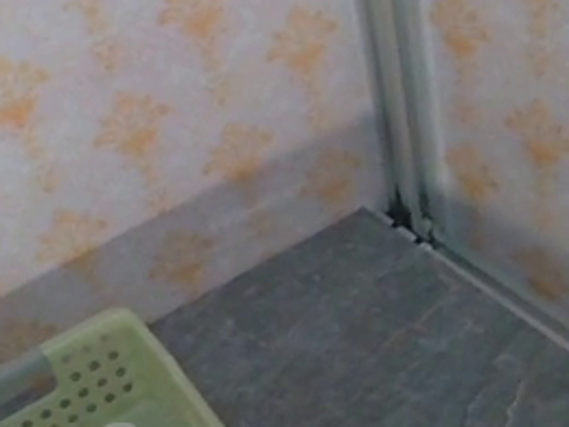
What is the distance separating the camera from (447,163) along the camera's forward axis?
72.0cm

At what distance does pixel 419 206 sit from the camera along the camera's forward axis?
0.74 m

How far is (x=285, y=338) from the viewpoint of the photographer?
0.63 m

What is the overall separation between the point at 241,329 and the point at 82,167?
172 millimetres

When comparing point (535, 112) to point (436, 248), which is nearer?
point (535, 112)

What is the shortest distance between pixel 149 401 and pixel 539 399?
0.833ft

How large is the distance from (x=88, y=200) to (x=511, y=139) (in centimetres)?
30.3

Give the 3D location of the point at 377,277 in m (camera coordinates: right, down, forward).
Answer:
(0.068, 0.049, 0.668)

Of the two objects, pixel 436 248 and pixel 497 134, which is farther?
pixel 436 248

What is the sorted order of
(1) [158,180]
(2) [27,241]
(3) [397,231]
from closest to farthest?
1. (2) [27,241]
2. (1) [158,180]
3. (3) [397,231]

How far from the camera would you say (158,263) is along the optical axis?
665 mm

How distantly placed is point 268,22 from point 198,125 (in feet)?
0.29

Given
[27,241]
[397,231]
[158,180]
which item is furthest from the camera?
[397,231]

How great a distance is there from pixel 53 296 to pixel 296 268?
0.19m

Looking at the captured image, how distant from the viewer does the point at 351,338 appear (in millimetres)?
621

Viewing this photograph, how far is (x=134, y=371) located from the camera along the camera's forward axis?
581mm

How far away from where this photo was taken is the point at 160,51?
0.59 meters

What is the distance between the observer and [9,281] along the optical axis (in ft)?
1.97

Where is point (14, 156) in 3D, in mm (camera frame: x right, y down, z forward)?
(-183, -39, 563)

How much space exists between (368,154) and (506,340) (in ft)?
0.68

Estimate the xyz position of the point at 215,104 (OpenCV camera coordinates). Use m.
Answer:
(-0.052, -0.080, 0.632)

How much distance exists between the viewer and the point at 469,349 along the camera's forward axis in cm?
59.4

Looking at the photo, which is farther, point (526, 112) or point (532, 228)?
point (532, 228)
